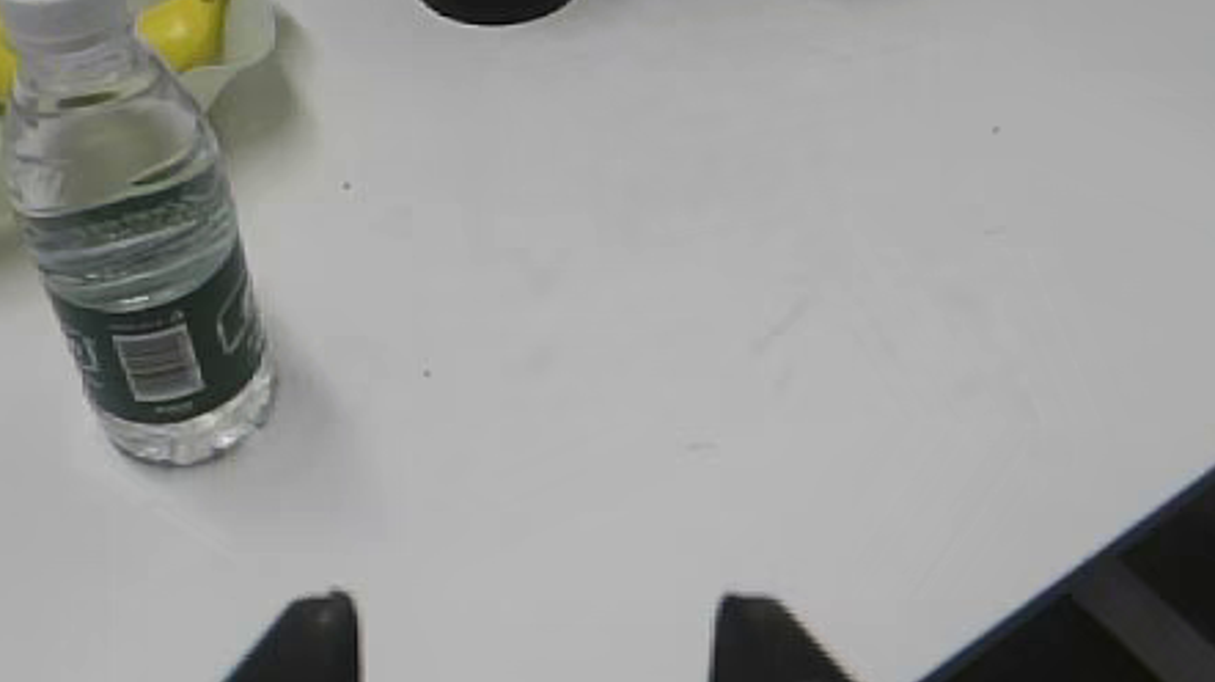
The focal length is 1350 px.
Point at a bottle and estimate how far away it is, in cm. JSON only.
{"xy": [130, 246], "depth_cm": 36.4}
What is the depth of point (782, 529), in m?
0.412
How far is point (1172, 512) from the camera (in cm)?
41.5
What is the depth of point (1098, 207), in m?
0.503
